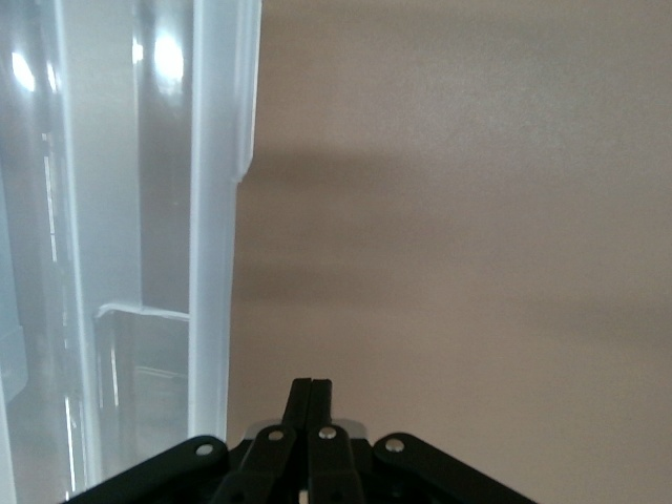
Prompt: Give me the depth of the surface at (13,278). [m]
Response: The range from the camera to the surface at (13,278) is 0.348 m.

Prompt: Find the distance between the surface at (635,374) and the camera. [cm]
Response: The surface at (635,374) appears at a camera distance of 31.3 cm.

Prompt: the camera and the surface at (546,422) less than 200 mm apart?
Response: No

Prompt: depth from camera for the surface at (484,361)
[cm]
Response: The range from the camera to the surface at (484,361) is 32.4 cm.

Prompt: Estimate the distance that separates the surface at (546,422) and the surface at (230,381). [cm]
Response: The distance from the surface at (546,422) to the surface at (230,381) is 27.0 cm.

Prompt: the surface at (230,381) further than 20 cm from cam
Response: Yes

